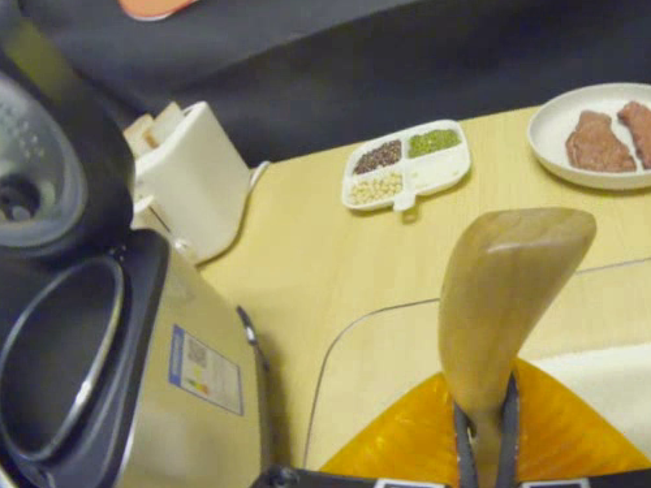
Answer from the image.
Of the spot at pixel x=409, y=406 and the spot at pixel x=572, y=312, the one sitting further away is the spot at pixel x=572, y=312.
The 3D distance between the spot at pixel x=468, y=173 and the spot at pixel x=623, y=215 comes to 18.9cm.
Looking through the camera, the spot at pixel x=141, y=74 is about 64.3cm away.
